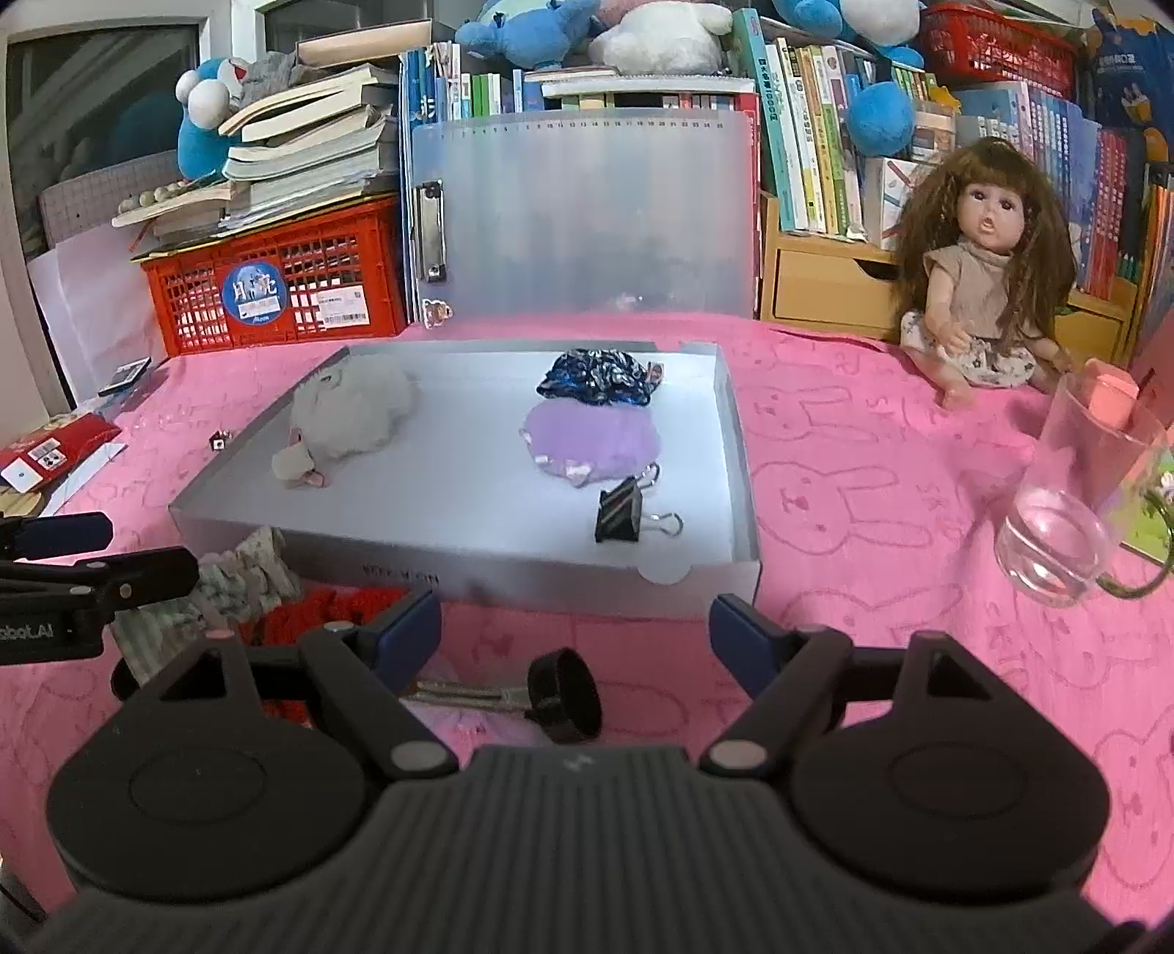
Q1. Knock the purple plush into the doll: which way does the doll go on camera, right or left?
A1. Right

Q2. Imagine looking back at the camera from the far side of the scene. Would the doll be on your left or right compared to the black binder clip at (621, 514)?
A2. Left

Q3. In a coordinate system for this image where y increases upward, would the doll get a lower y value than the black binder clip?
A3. No

